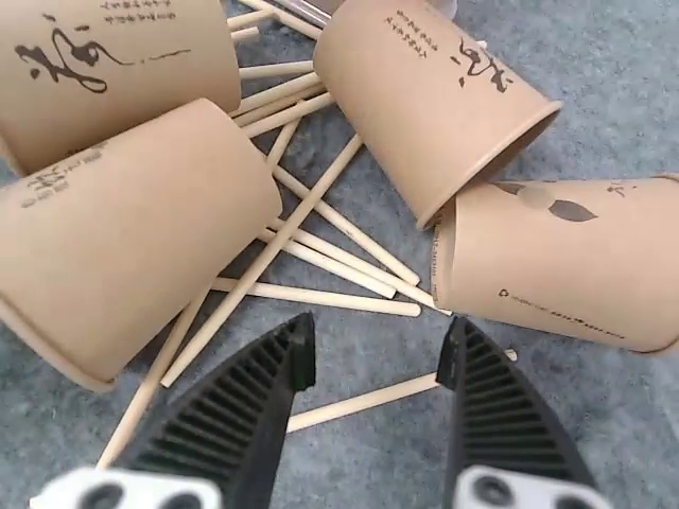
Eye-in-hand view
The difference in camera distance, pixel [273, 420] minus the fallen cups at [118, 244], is -4.1 cm.
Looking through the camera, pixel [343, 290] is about 21.2 cm away.
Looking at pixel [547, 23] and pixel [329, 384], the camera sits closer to pixel [329, 384].
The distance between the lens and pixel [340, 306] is 20.8 cm.
